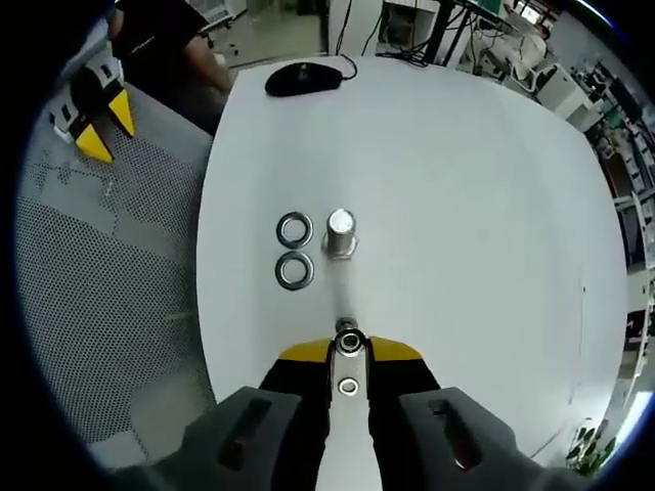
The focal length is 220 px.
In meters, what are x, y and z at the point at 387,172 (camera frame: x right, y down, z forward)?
(0.051, -0.079, 0.221)

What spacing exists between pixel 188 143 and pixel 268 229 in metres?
0.170

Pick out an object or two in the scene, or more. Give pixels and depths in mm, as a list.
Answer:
- small washer (349, 342): 123 mm
- large stud (341, 232): 135 mm
- mouse (299, 78): 231 mm

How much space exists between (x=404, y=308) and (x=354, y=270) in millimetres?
59

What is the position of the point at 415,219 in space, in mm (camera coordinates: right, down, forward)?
(76, -26, 209)

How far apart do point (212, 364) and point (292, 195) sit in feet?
0.651

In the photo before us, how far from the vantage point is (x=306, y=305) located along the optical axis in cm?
18.9

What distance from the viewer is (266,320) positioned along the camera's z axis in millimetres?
184

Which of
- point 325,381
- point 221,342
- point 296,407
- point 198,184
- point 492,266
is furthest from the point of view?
point 198,184

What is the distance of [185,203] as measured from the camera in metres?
0.215

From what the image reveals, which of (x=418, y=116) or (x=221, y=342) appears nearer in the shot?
(x=221, y=342)

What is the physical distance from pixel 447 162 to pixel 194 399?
42.8cm

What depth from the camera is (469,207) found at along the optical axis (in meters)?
0.215

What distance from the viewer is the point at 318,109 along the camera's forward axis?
9.56 inches

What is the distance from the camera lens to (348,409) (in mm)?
165

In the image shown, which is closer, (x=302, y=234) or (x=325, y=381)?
(x=325, y=381)

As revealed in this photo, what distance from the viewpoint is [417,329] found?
18.5 cm

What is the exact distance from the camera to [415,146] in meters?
0.231
